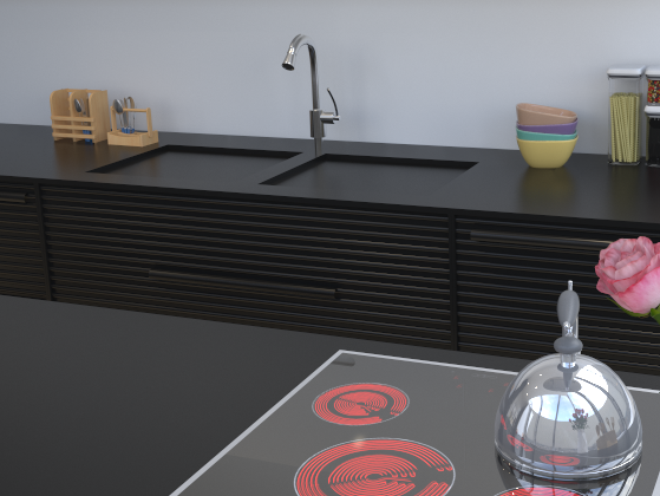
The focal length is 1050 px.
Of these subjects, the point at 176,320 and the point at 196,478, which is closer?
the point at 196,478

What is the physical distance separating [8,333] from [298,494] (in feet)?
2.99

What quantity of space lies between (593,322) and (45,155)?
6.90 ft

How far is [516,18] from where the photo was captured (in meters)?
3.48

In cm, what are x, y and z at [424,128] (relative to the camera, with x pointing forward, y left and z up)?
(375, -34, 43)

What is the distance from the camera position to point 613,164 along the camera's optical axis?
10.9ft

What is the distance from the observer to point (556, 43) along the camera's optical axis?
344 cm

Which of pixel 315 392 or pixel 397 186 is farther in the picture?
pixel 397 186

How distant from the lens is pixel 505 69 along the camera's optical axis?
11.6 feet

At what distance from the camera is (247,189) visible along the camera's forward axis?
3.22m

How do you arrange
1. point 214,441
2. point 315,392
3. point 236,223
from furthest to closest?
point 236,223, point 315,392, point 214,441

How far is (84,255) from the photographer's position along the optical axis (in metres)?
3.53

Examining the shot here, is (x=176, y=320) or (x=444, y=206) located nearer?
(x=176, y=320)

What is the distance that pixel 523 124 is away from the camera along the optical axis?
3.27 meters

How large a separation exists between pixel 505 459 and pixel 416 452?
0.44 ft

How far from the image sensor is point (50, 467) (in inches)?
63.6

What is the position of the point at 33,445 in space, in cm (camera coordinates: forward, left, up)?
(168, 45, -30)

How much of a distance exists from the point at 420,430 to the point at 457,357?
29cm

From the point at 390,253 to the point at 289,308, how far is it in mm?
399

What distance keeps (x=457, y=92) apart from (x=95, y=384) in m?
2.11

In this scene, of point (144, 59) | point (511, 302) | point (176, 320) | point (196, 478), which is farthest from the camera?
point (144, 59)

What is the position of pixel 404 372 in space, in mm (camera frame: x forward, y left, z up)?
(1848, -131, -217)

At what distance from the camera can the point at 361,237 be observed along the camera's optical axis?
306cm
